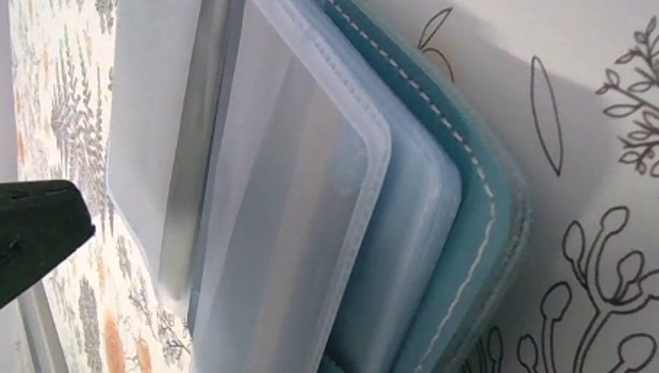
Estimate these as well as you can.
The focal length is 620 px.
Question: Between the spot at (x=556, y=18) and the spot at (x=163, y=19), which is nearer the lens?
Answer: The spot at (x=556, y=18).

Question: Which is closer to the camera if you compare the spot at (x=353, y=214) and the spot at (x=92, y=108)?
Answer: The spot at (x=353, y=214).

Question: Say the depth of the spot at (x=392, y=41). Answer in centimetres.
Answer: 8.9 centimetres.

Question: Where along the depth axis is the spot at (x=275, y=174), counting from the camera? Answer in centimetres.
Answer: 10.1 centimetres.

